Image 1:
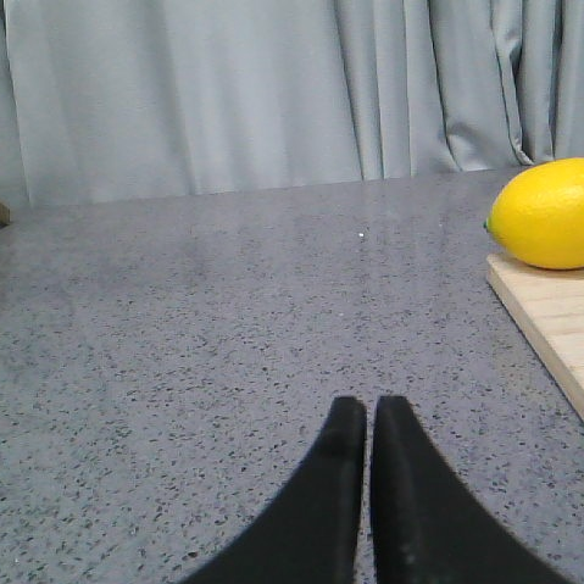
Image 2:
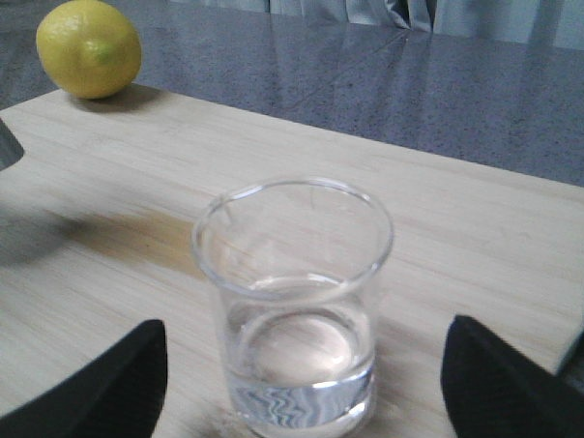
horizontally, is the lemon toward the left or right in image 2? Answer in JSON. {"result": "left"}
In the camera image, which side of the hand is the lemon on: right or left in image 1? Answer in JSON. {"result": "right"}
